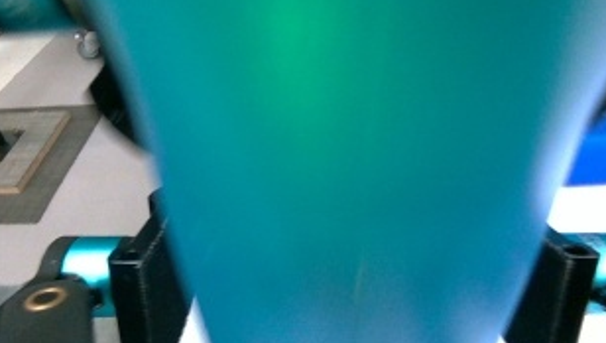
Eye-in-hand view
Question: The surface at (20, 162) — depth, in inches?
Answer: About 55.5in

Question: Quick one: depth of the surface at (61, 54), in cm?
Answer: About 215.9cm

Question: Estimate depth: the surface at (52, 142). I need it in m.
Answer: About 1.505m

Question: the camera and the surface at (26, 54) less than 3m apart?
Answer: Yes

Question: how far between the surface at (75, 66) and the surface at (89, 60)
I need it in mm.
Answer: About 72mm

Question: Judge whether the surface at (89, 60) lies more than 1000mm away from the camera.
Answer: Yes

